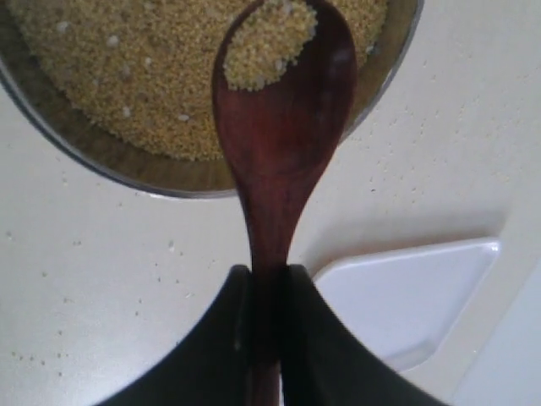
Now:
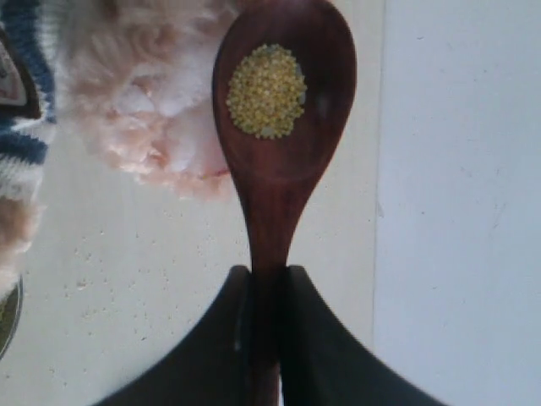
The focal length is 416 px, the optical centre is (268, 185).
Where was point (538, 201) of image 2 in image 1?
out of view
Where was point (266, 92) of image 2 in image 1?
moved
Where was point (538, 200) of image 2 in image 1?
out of view
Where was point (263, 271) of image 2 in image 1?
on the gripper
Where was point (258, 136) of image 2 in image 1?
moved
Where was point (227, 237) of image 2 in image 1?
[490, 103]
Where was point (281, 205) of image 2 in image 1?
moved
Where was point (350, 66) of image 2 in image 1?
moved
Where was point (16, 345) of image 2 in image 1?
hidden
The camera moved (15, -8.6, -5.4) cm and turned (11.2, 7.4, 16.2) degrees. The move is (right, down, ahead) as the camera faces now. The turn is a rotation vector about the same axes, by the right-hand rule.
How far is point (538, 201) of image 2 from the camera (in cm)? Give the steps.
Match in image 1: out of view, so can't triangulate
Estimated depth ≈ 41.8 cm
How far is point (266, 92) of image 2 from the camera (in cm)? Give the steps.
Match in image 1: it moved, so can't triangulate
Estimated depth ≈ 10.2 cm
